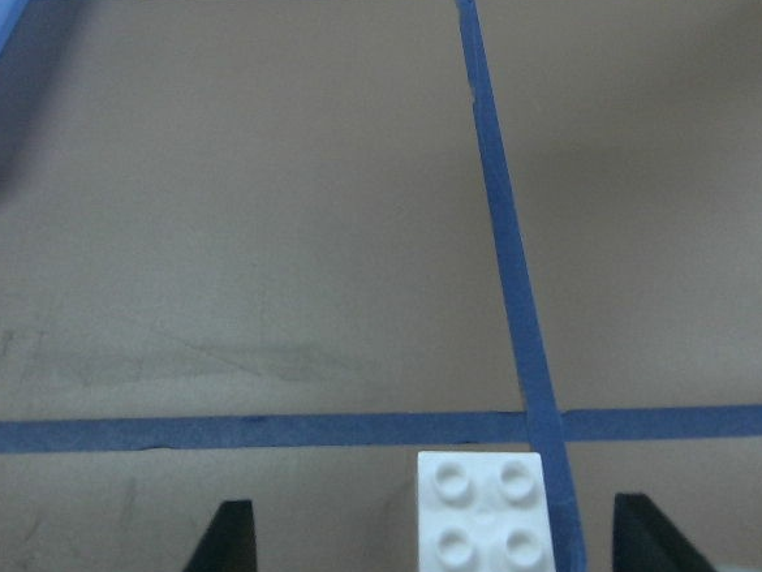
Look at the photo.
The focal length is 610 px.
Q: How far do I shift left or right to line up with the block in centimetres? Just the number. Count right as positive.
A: 1.2
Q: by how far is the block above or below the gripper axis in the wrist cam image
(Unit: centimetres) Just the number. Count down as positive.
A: 0.1
